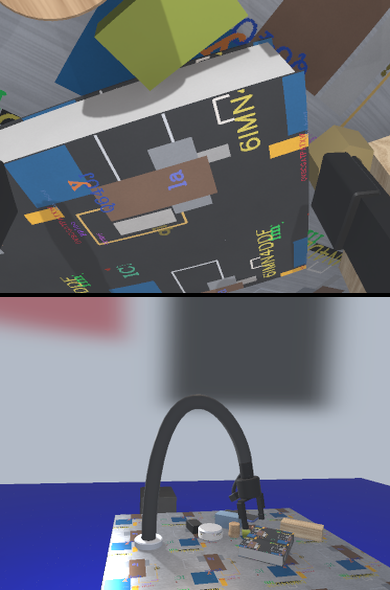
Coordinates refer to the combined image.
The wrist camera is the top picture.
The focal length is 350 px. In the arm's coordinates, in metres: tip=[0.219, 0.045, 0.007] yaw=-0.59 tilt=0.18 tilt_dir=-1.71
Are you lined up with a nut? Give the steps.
Nut: at (337, 143)
Spot straight below the gripper: (156, 135)
Gap right in the image ≈ 0.087 m
Gap up in the image ≈ -0.027 m
Image right, in the arm's axes = (cos(yaw), sin(yaw)) = (cos(-0.59), sin(-0.59)) = (0.831, -0.556)
Image up, in the arm's axes = (-sin(yaw), cos(yaw)) = (0.556, 0.831)
Move = gap right × image right + gap up × image up = 0.087 × (0.831, -0.556) + (-0.027) × (0.556, 0.831) = (0.057, -0.071) m
Goal = tip + move = (0.219, 0.045) + (0.057, -0.071) = (0.276, -0.026) m
Length of the move = √(0.057² + (-0.071)²) = 0.091 m
Lined up (within 0.02 m)? 0.091 ≥ 0.02, so no
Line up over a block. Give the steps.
Block: at (169, 18)
Spot straight below the gripper: (156, 135)
Gap right in the image ≈ 0.006 m
Gap up in the image ≈ 0.034 m
Image right, in the arm's axes = (cos(yaw), sin(yaw)) = (cos(-0.59), sin(-0.59)) = (0.831, -0.556)
Image up, in the arm's axes = (-sin(yaw), cos(yaw)) = (0.556, 0.831)
Move = gap right × image right + gap up × image up = 0.006 × (0.831, -0.556) + 0.034 × (0.556, 0.831) = (0.024, 0.025) m
Goal = tip + move = (0.219, 0.045) + (0.024, 0.025) = (0.243, 0.070) m
Length of the move = √(0.024² + 0.025²) = 0.035 m
Lined up already (within 0.02 m)? 0.035 ≥ 0.02, so no
